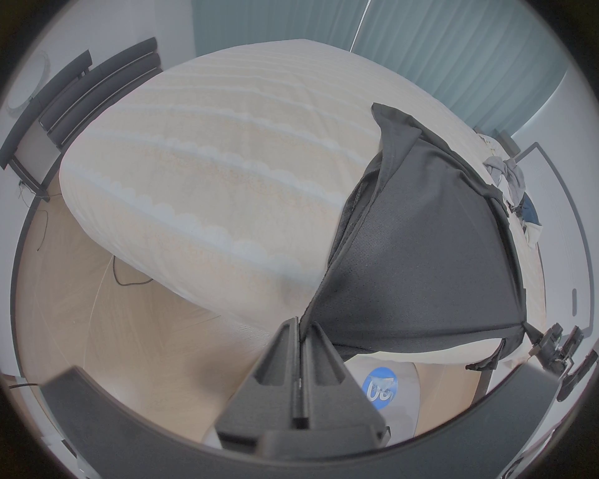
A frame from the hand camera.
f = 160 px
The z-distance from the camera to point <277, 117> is 0.179 metres.
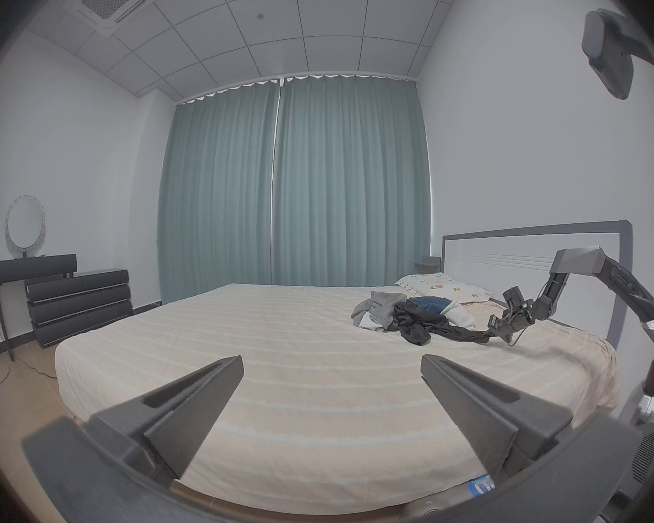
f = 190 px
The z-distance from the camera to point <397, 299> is 0.801 metres.
